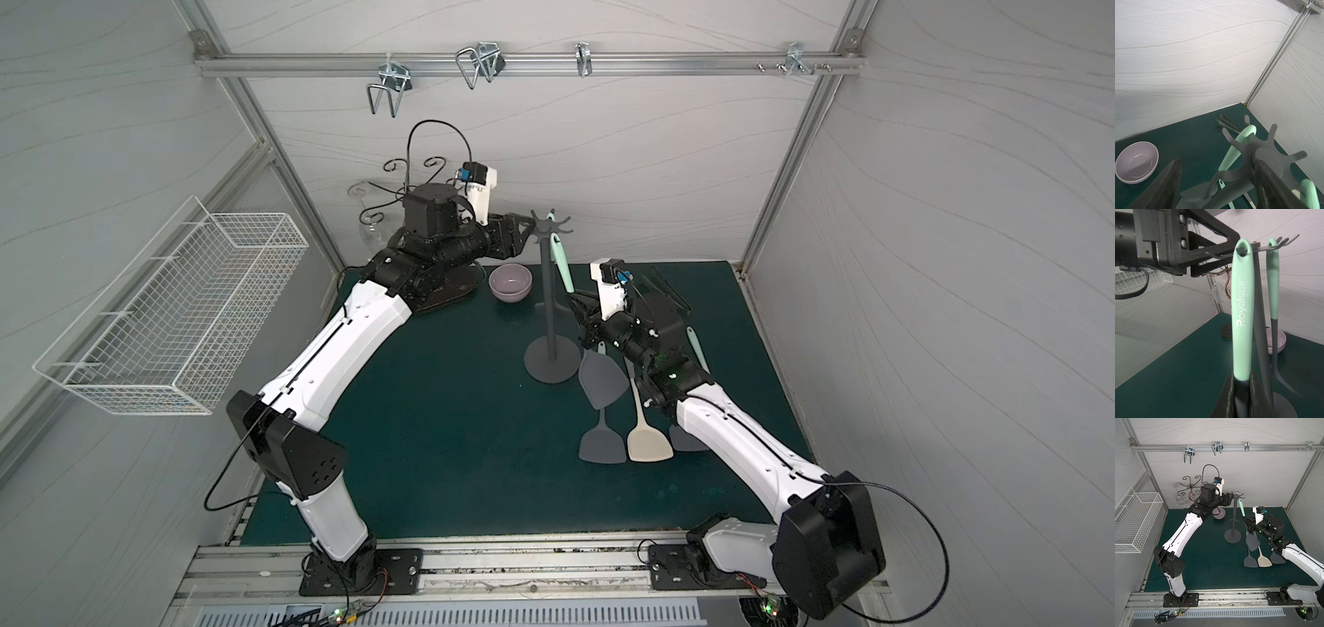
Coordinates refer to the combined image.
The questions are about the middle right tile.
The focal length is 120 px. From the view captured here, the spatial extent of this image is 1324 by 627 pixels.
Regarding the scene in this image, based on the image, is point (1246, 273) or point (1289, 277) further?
point (1289, 277)

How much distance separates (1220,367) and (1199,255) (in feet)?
1.521

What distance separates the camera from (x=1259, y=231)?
17.40 inches

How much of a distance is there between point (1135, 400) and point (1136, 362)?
202 millimetres

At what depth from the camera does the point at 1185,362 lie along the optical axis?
0.591 metres

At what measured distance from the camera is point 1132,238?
152 millimetres

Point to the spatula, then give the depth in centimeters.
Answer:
(1242, 310), 6.7 centimeters

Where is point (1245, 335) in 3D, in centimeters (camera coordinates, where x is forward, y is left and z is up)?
(6.9, -1.6, -1.2)

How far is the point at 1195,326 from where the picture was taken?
0.832 m

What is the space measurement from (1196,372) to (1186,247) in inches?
19.34

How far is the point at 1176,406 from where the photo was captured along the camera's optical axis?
0.437m

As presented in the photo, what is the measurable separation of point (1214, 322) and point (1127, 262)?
2.195ft

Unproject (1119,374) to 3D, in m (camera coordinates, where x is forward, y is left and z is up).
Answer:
(0.647, 0.457, -0.262)

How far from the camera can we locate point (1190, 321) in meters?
0.805

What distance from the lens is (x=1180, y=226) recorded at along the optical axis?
130mm

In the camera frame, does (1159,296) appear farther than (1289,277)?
Yes

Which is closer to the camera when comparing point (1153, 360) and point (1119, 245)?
point (1119, 245)

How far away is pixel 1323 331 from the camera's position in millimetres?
418
